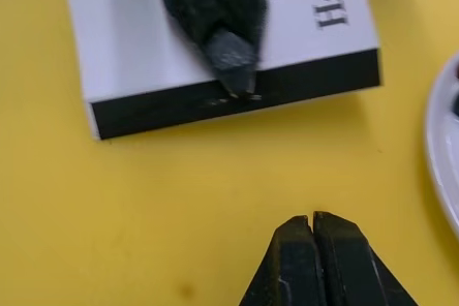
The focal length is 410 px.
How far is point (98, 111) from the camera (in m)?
0.112
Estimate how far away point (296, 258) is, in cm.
7.4
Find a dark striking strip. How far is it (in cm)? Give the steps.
Pixel: (131, 114)
Edge pixels: (96, 121), (378, 67)
Apparent size = sqrt((378 - 96)^2 + (121 - 67)^2) = 287 px
Real size: about 8.3 cm
Distance = focal length * real size / apparent size = 410 * 8.3 / 287 = 11.9 cm
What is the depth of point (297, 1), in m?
0.117
